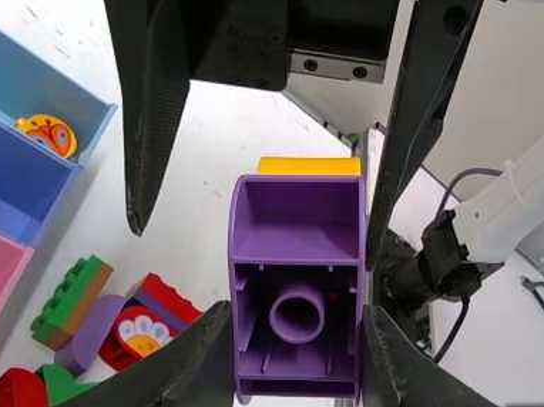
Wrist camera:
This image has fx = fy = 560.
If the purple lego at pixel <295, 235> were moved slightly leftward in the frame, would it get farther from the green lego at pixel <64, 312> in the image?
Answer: No.
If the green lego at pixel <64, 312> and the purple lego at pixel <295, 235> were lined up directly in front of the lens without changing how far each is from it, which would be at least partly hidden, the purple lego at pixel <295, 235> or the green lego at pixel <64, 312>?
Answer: The green lego.
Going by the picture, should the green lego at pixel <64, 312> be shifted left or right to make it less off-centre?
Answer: Right.
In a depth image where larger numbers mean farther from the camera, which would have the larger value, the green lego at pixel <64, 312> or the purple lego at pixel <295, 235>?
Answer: The green lego.
